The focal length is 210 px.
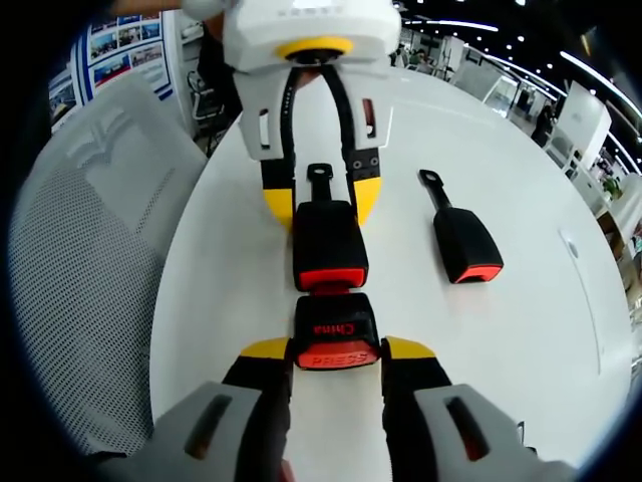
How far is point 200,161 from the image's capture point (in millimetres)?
249

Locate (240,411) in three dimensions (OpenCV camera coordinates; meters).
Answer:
(-0.028, 0.051, 0.047)

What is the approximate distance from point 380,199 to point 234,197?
15.6 cm

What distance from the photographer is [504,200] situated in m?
0.232

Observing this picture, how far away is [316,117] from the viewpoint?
331 mm

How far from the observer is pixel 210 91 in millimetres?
1027

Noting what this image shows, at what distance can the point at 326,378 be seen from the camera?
0.120 meters

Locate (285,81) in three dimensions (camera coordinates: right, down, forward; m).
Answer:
(-0.025, -0.096, 0.095)

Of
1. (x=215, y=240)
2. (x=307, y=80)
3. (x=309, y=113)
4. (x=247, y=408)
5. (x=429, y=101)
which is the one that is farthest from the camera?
(x=429, y=101)

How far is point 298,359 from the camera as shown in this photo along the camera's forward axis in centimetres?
10.4

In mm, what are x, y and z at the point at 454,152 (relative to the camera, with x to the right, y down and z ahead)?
(219, -163, 294)

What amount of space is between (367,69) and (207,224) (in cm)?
19.3

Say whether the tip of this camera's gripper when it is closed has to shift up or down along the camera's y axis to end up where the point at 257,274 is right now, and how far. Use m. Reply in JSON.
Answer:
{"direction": "up", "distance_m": 0.040}

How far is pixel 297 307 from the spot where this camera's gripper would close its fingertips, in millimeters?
33

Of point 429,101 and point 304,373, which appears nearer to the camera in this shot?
point 304,373

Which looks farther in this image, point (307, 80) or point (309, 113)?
point (309, 113)

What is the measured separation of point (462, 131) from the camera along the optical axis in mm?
368

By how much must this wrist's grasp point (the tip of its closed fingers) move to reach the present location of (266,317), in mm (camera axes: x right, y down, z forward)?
(-48, -11, 16)

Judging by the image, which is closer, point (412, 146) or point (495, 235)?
point (495, 235)

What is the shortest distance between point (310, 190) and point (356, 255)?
0.107 m

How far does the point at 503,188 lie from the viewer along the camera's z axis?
25.1cm

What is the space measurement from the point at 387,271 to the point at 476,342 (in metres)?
0.101

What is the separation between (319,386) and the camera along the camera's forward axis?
0.116 meters

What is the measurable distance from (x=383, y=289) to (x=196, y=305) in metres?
0.150

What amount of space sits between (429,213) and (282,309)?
17.1 centimetres

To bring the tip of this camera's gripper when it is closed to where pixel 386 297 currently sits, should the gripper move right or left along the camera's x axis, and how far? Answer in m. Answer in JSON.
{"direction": "right", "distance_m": 0.040}

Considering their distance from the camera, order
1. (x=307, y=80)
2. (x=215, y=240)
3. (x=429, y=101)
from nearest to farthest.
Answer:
(x=307, y=80), (x=215, y=240), (x=429, y=101)
